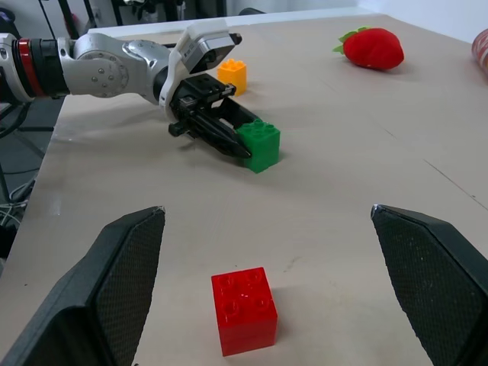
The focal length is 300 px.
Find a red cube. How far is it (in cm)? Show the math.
Pixel: (245, 304)
Edges: (239, 271), (252, 349)
Span in pixels = sqrt((252 - 239)^2 + (349 - 271)^2) = 79 px
Physical span ≈ 4.4 cm
Depth = focal length * physical span / span in pixels = 300 * 4.4 / 79 = 16.7 cm
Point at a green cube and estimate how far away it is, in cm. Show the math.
Pixel: (260, 136)
Edges: (255, 119), (266, 169)
Span in pixels = sqrt((266 - 255)^2 + (169 - 119)^2) = 51 px
Physical span ≈ 4.9 cm
Depth = focal length * physical span / span in pixels = 300 * 4.9 / 51 = 28.8 cm
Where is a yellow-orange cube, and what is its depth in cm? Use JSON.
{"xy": [231, 72], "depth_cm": 41.9}
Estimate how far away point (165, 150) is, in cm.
32.9
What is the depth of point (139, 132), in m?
0.362
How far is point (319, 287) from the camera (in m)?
0.199
